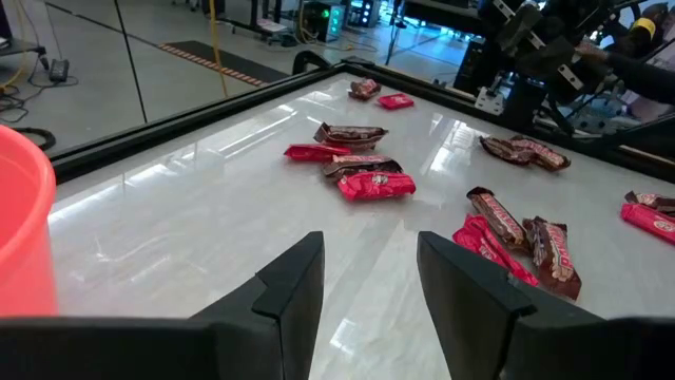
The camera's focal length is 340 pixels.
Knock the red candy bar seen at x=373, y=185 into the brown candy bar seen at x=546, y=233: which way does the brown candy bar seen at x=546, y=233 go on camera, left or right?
Right

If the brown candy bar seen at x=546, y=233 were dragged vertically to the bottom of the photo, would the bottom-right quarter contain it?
Yes

